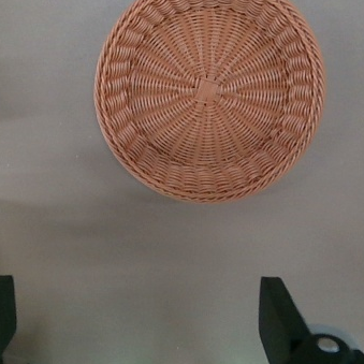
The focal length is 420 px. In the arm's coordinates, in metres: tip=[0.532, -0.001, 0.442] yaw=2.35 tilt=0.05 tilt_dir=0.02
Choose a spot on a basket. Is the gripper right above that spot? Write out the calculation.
Basket: pixel (211, 86)
Spot straight below the gripper: (170, 126)
Gap right in the picture ~ 0.056 m
Gap up in the picture ~ 0.054 m
Picture right, in the arm's axes = (cos(yaw), sin(yaw)) = (cos(2.35), sin(2.35)) = (-0.703, 0.711)
Picture up, in the arm's axes = (-sin(yaw), cos(yaw)) = (-0.711, -0.703)
Move = gap right * picture right + gap up * picture up = 0.056 * (-0.703, 0.711) + 0.054 * (-0.711, -0.703) = (-0.078, 0.002) m
Goal = tip + move = (0.532, -0.001) + (-0.078, 0.002) = (0.454, 0.001) m
Distance to move = sqrt((-0.078)**2 + 0.002**2) = 0.078 m
Lined up (within 0.02 m)? 0.078 >= 0.02, so no
